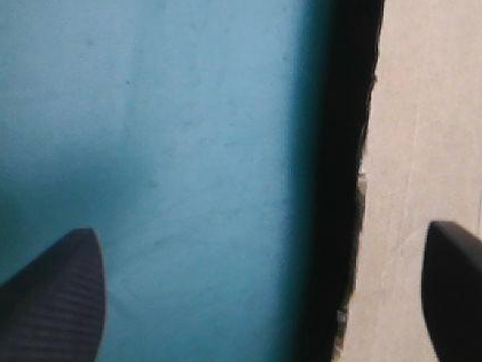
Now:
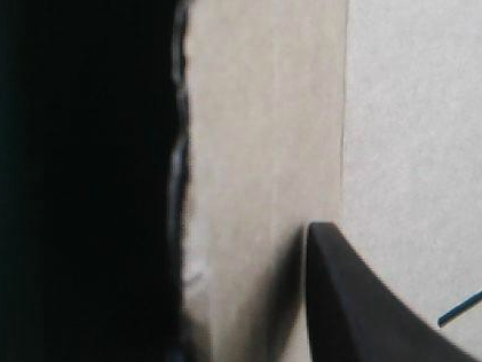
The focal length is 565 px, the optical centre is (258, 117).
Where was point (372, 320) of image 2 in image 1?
on the gripper
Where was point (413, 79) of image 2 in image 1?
out of view
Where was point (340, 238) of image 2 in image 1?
on the gripper
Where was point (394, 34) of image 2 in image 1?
out of view
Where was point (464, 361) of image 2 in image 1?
on the gripper
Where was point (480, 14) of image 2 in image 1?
out of view
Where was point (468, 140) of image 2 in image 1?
out of view
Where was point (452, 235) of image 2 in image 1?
out of view
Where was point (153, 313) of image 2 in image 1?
on the gripper
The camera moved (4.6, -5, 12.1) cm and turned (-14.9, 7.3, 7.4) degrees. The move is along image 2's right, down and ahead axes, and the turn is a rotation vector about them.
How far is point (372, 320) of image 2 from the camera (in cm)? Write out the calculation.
Same point in image 1: it moves with the camera, so can't triangulate
Estimated depth ~ 8.0 cm
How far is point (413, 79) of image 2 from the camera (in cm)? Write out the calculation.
Same point in image 1: out of view, so can't triangulate
Estimated depth ~ 19.6 cm
